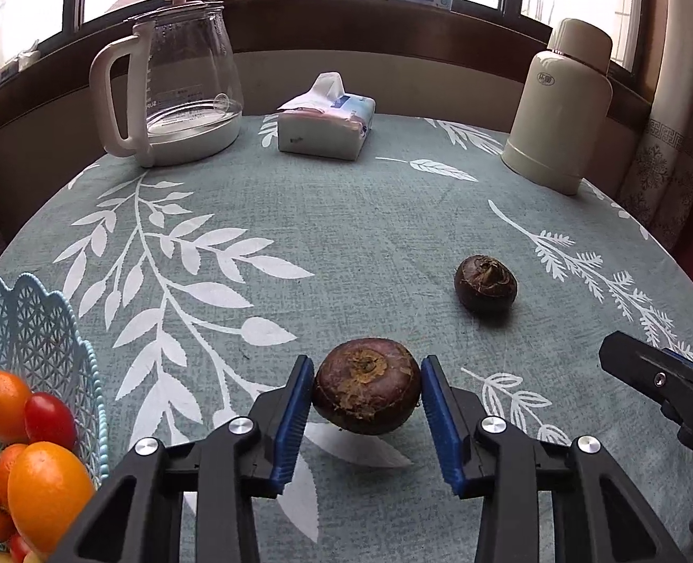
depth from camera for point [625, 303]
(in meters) 0.203
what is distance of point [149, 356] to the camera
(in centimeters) 14.7
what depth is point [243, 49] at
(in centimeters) 46.2
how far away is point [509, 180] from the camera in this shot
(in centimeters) 33.6
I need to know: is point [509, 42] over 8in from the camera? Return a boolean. true
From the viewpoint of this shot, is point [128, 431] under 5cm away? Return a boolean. false
